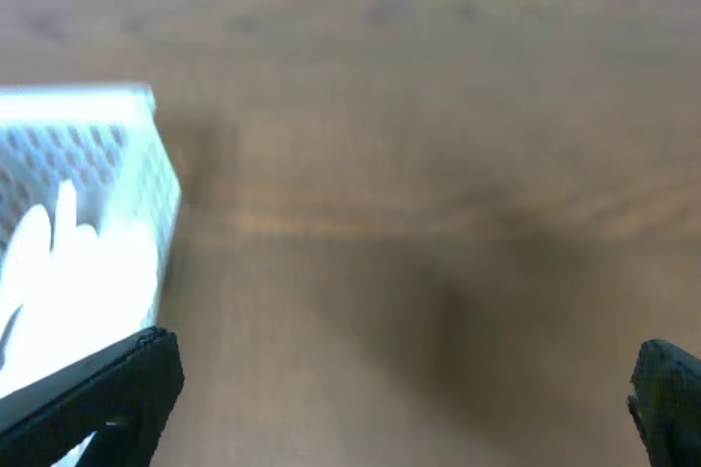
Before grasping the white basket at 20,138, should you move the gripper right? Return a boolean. False
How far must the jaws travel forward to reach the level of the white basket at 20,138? 22.9 centimeters
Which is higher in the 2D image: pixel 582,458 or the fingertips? The fingertips
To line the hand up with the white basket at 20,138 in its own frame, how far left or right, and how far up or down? Left by 25.3 centimeters; down by 2.6 centimeters
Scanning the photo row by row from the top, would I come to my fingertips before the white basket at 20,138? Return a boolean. False
